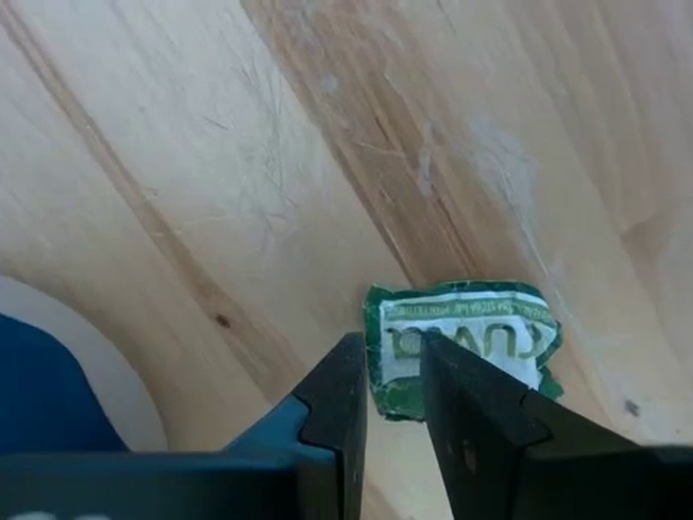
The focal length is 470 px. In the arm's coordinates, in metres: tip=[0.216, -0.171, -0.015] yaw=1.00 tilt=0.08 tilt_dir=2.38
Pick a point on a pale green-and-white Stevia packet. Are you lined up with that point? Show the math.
Pale green-and-white Stevia packet: at (491, 315)
Spot straight below the gripper: (389, 347)
Offset right in the image ~ 0.022 m
Offset up in the image ~ 0.010 m
Image right, in the arm's axes = (cos(yaw), sin(yaw)) = (cos(1.00), sin(1.00)) = (0.540, 0.841)
Image up, in the arm's axes = (-sin(yaw), cos(yaw)) = (-0.841, 0.540)
Move = offset right * image right + offset up * image up = 0.022 * (0.540, 0.841) + 0.010 * (-0.841, 0.540) = (0.003, 0.024) m
Target = tip + move = (0.216, -0.171) + (0.003, 0.024) = (0.219, -0.147) m
Distance to move = sqrt(0.003**2 + 0.024**2) = 0.024 m
Lined up (within 0.02 m)? 0.024 >= 0.02, so no
